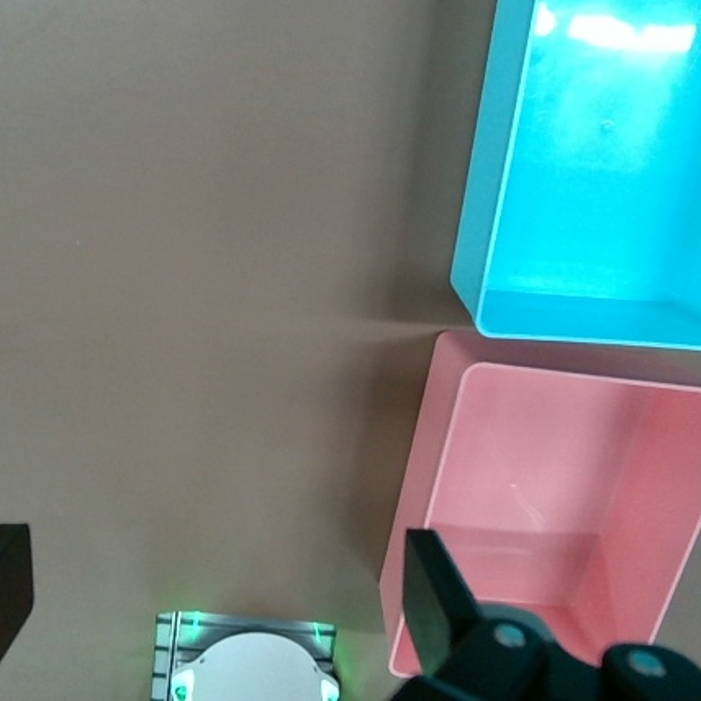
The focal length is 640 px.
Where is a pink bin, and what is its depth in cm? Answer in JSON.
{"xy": [565, 472], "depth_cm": 60.8}
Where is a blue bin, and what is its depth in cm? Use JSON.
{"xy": [624, 208], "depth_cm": 53.6}
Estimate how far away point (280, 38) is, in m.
0.481
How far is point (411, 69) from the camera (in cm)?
49.2
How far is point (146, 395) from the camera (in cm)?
56.9
